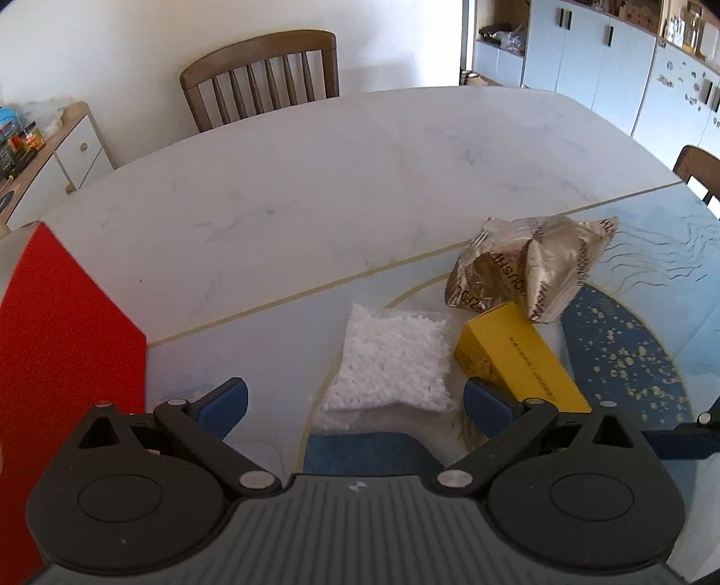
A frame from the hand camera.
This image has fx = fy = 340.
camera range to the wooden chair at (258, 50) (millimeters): 721
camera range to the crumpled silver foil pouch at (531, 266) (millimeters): 140
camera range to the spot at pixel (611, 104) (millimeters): 1312
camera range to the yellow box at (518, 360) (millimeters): 134
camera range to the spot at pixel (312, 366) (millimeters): 175
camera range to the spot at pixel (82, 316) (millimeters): 125
